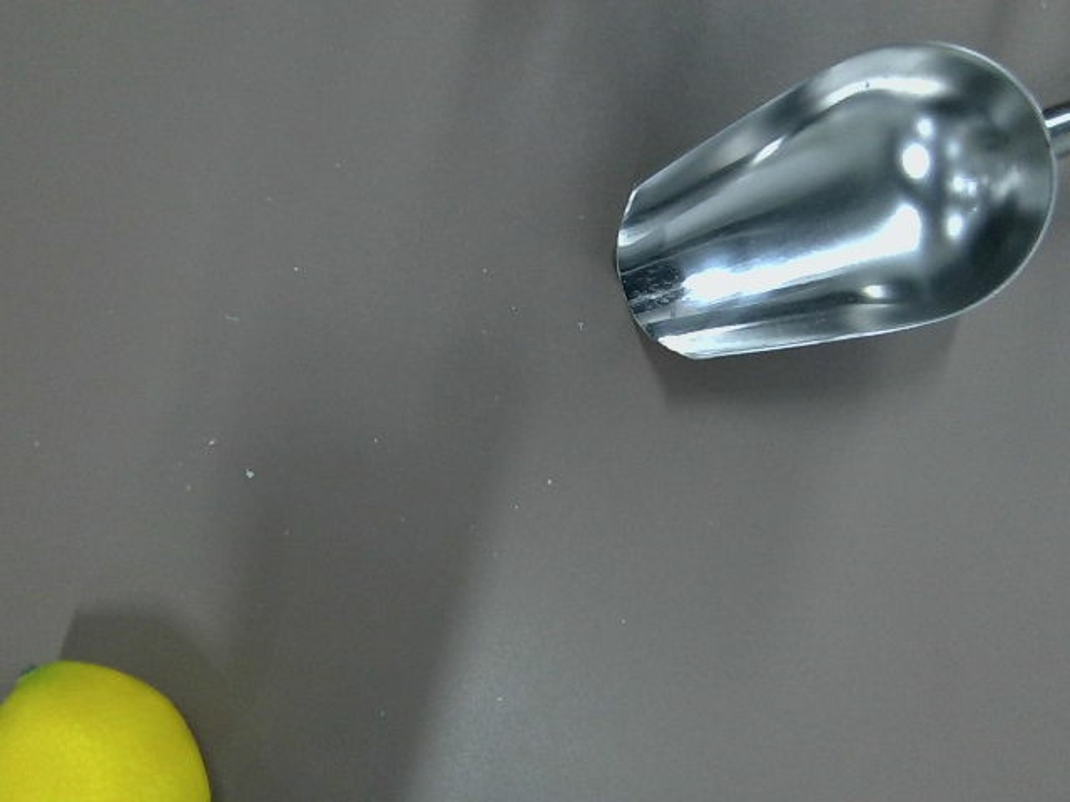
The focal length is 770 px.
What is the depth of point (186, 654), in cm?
30.8
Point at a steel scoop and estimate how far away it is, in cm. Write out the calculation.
Position in the image: (871, 204)
Opposite edges: (821, 73), (870, 334)
Span in the image = sqrt((870 - 821)^2 + (334 - 73)^2) = 266 px
True span ≈ 9.5 cm
Depth = focal length * true span / span in the image = 770 * 9.5 / 266 = 27.5 cm
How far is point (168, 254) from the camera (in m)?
0.309
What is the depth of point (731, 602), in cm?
30.6
